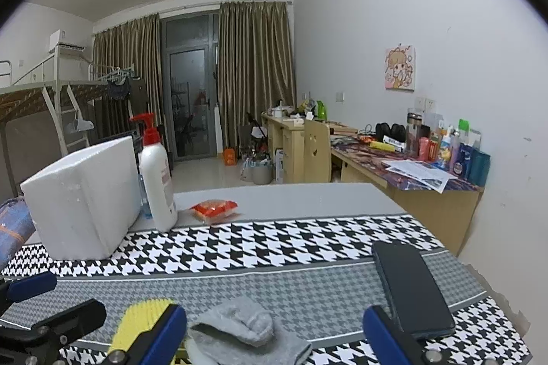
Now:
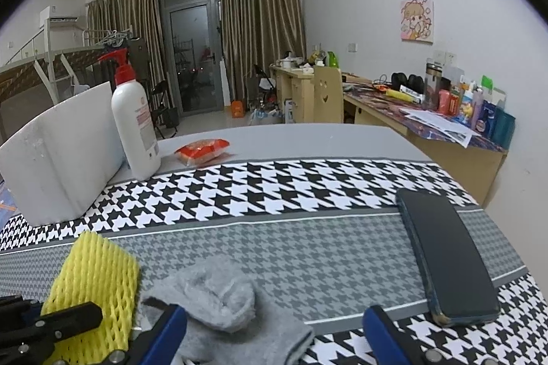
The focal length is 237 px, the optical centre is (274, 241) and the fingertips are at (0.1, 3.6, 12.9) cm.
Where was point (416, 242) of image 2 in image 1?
[385, 282]
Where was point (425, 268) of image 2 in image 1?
[391, 301]
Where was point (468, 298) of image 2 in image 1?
[427, 319]
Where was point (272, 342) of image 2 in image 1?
[284, 352]
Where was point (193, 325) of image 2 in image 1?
[227, 344]
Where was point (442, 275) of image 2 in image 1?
[405, 305]
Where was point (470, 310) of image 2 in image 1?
[428, 328]
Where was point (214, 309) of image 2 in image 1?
[244, 331]
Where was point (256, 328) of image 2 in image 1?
[271, 345]
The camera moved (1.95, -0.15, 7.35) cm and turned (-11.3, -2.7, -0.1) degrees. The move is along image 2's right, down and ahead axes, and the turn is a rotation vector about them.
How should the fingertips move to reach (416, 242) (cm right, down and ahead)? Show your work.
In image 1: (385, 282)
Lens distortion: too large to triangulate
Estimated depth ≈ 18.0 cm
Right of the camera ≈ 12.5 cm
Down from the camera ≈ 0.0 cm
Offset = (right, down, depth) - fingertips = (12.5, 0.0, 18.0) - (0.1, 3.6, 12.9) = (12.4, -3.6, 5.1) cm
Is that point where the fingertips would close? no
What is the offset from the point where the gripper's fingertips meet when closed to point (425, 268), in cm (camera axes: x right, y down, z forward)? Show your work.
In image 1: (391, 301)
Lens distortion: too large to triangulate
Estimated depth ≈ 15.9 cm
Right of the camera ≈ 12.0 cm
Down from the camera ≈ 2.1 cm
Offset = (right, down, depth) - fingertips = (12.0, 2.1, 15.9) - (0.1, 3.6, 12.9) = (11.9, -1.5, 3.0) cm
Is that point where the fingertips would close? no
